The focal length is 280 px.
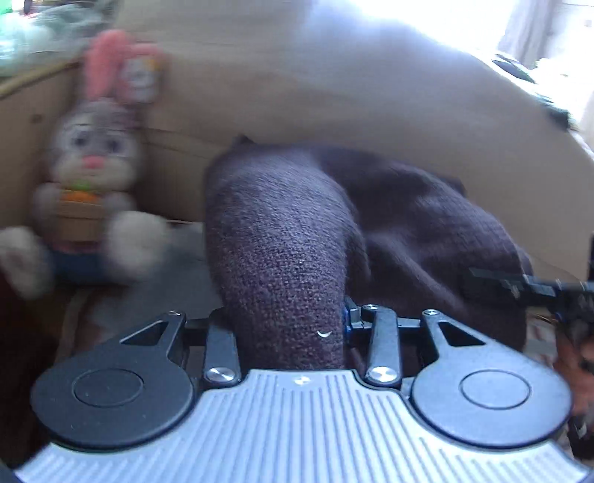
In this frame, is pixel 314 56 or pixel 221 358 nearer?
pixel 221 358

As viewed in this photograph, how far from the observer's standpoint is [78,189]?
13.82 inches

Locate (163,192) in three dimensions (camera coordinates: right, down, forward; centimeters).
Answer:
(-28.4, -11.3, 51.5)

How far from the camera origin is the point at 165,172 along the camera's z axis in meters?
0.49

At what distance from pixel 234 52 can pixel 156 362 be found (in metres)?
0.49

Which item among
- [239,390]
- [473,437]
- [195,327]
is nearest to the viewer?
[473,437]

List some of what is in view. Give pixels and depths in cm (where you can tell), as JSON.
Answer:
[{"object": "beige cushion", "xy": [334, 93], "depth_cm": 41.0}, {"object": "plush rabbit", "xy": [92, 178]}, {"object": "dark brown knitted sweater", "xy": [282, 238]}]

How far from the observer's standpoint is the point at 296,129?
1.434 feet

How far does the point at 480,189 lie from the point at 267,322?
562 mm

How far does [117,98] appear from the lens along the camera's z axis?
371mm

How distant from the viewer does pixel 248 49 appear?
37.9 cm

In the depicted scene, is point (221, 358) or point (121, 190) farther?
point (121, 190)

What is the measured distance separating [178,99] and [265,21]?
211mm

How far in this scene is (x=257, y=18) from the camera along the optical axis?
1.154ft

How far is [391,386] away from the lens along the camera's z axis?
0.208 ft

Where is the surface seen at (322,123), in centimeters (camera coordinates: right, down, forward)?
(3.8, -20.8, 43.2)

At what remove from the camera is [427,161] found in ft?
1.49

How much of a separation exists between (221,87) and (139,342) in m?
0.46
